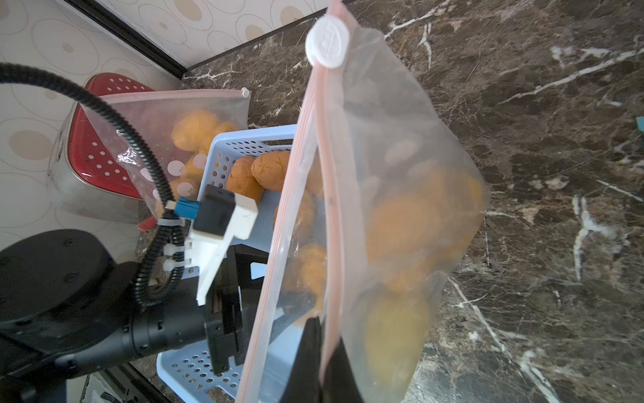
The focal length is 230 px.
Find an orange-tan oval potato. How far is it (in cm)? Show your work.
Location: (271, 163)
Edges: (264, 187), (273, 151)
Size in pixels = √((273 - 264)² + (187 - 151)²) = 37 px
Real size ≈ 5.2 cm
Distance = focal length × real size / size in pixels = 230 × 5.2 / 37 = 32.3 cm
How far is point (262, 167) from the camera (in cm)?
33.0
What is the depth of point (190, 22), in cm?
54.9
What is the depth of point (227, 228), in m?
0.187
